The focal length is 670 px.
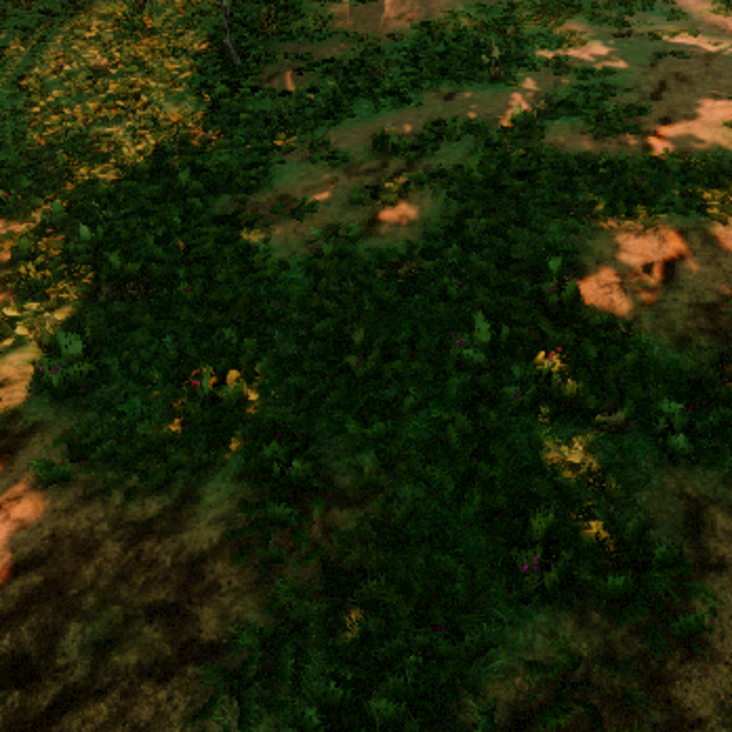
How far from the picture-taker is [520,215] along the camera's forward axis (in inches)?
376

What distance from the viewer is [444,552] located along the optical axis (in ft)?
19.1

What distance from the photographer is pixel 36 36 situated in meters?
15.7

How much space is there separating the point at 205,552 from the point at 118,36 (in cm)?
1478

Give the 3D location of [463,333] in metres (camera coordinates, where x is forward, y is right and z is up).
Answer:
(7.43, 1.09, 0.39)

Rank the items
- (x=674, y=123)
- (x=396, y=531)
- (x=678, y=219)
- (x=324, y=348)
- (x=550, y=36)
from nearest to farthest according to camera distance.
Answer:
(x=396, y=531) < (x=324, y=348) < (x=678, y=219) < (x=674, y=123) < (x=550, y=36)

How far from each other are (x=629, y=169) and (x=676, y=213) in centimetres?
109

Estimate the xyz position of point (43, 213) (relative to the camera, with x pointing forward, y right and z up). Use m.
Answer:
(11.14, -5.37, 2.59)

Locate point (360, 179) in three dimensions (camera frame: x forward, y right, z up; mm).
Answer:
(11111, -83, 3197)

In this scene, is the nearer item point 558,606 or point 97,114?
point 558,606

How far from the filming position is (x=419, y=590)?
5.66 m

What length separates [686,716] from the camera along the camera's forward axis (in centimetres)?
497

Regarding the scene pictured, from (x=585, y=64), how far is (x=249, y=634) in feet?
45.8

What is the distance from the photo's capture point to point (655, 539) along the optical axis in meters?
5.79

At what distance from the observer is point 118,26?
1634cm

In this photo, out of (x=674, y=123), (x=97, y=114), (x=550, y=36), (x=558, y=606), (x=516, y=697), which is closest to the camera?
(x=516, y=697)

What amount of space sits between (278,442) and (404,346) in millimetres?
1828

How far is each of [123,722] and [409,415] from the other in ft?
10.9

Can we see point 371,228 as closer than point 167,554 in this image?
No

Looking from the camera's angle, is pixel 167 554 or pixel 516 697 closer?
pixel 516 697

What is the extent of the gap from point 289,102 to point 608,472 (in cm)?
1097

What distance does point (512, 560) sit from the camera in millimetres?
5798

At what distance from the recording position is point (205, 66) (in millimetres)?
15136
